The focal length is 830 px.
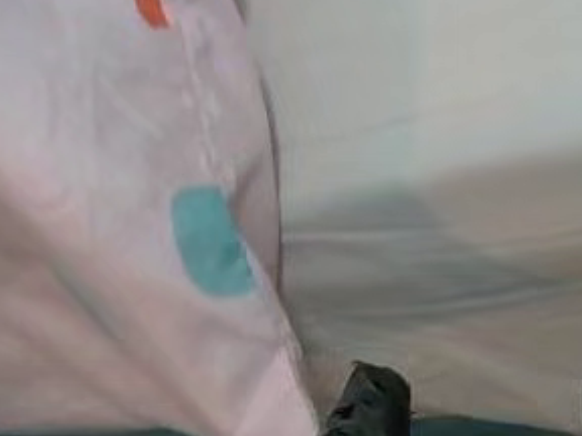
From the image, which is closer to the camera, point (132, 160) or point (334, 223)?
point (132, 160)

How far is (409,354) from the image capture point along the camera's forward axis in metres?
0.30

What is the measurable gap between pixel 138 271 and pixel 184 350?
0.078 ft

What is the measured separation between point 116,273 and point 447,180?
0.10 m

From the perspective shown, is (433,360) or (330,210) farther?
(433,360)

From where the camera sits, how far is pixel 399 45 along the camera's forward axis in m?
0.26

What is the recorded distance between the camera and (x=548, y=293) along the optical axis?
0.860 feet

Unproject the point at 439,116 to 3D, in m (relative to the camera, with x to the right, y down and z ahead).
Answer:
(0.045, -0.030, 0.247)

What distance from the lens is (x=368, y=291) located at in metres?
0.27

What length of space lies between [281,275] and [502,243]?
0.07 meters

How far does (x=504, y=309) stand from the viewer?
273 millimetres

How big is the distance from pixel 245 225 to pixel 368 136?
0.05m

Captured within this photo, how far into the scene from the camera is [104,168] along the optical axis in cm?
21.1

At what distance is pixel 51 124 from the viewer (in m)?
0.21

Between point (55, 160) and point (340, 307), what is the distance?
4.40 inches

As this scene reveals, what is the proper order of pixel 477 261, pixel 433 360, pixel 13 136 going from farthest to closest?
pixel 433 360, pixel 477 261, pixel 13 136

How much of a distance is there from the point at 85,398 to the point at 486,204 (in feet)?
0.53

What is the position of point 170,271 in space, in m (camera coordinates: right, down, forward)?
(-0.029, 0.014, 0.211)

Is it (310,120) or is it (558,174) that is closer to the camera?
(558,174)

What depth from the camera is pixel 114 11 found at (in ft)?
0.75

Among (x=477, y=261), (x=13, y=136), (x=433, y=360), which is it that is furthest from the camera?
(x=433, y=360)

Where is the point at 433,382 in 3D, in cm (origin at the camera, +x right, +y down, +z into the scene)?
(5.7, 6.6, 31.7)

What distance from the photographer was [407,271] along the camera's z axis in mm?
264
